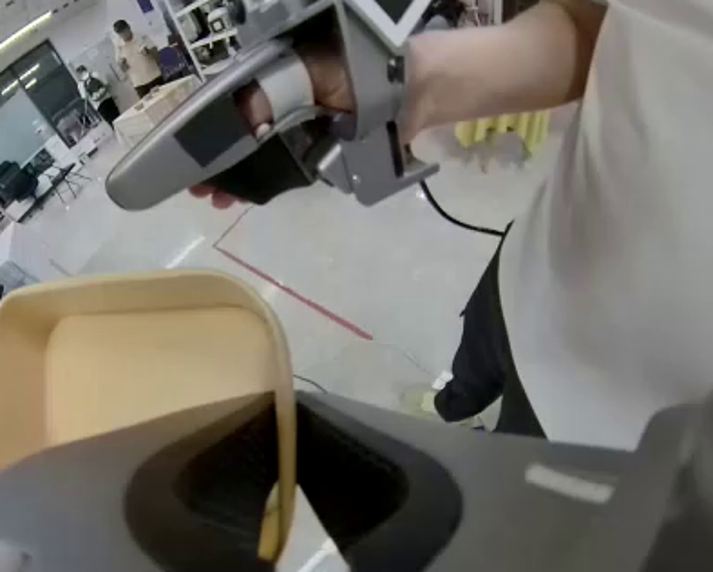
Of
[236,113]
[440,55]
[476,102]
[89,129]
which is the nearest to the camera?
[236,113]

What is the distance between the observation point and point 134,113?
161.3cm

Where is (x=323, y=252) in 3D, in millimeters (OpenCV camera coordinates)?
(-184, -189, 1526)

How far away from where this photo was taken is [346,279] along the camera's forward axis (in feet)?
4.66

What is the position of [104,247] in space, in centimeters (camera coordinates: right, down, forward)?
(-226.0, -33.0, 176.7)

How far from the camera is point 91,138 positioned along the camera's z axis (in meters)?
2.99

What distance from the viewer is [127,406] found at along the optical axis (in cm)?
11.4

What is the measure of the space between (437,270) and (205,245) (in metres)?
1.46

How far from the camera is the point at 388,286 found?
1.38 meters

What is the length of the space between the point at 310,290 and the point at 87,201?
3409mm

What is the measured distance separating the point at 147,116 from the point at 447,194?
97.47 inches

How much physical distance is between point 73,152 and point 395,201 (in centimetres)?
535.5

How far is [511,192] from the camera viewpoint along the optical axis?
5.531ft

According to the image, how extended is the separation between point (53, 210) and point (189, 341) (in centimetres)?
504.5

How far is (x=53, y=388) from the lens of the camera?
10.0cm

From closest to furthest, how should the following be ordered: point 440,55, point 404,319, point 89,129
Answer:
point 440,55 < point 404,319 < point 89,129

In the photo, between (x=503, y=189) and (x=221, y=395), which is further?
(x=503, y=189)

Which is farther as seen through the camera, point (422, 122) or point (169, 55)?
point (169, 55)

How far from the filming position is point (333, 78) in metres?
0.10

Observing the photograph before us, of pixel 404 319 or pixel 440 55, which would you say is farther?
pixel 404 319

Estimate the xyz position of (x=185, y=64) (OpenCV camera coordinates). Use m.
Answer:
(-2.949, -4.247, 3.474)

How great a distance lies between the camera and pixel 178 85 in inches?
71.03

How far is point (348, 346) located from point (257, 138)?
3.892 feet
